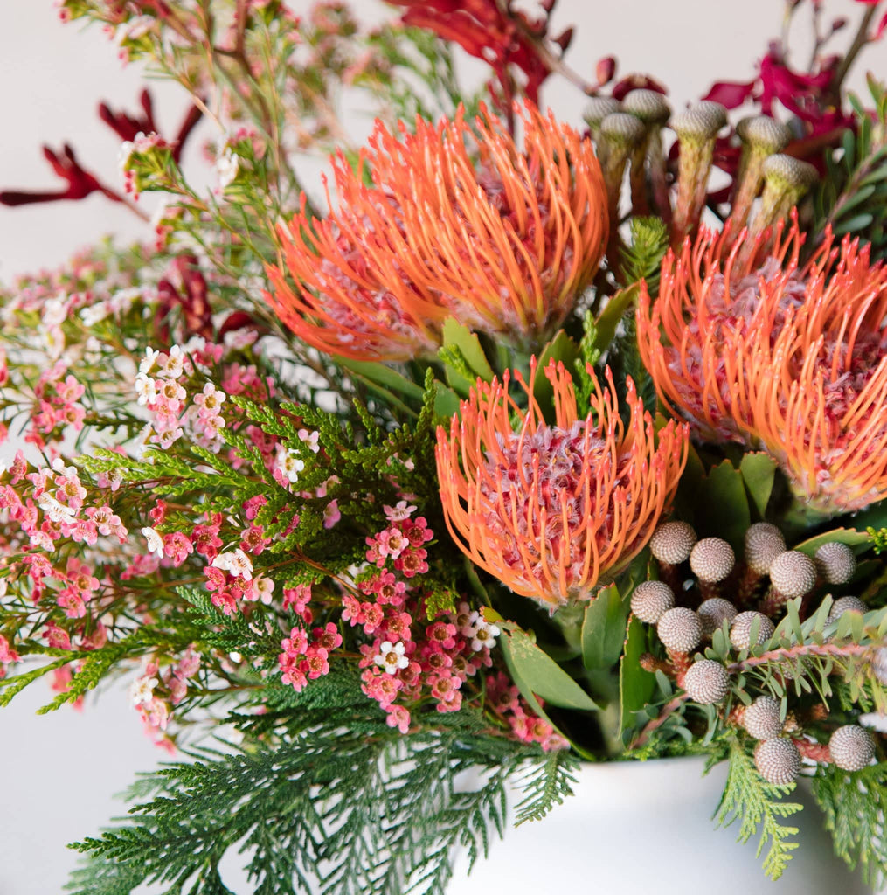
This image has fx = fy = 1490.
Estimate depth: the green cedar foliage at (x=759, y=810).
18.3 inches
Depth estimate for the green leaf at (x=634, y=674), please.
18.7 inches
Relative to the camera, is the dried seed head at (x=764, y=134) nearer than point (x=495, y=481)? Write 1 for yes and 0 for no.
0
